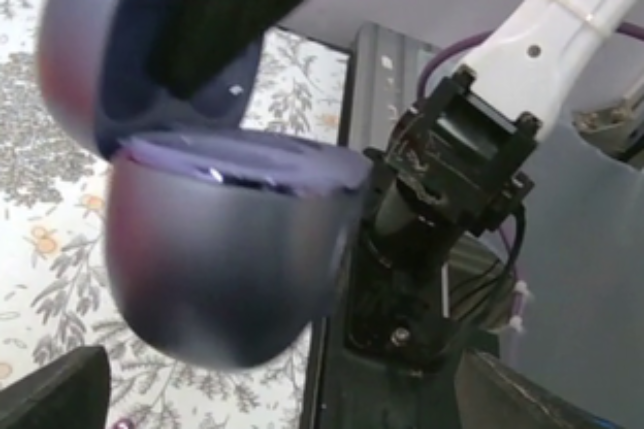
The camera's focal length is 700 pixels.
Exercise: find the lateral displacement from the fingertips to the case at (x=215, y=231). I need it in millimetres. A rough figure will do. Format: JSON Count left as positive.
{"left_mm": 6}
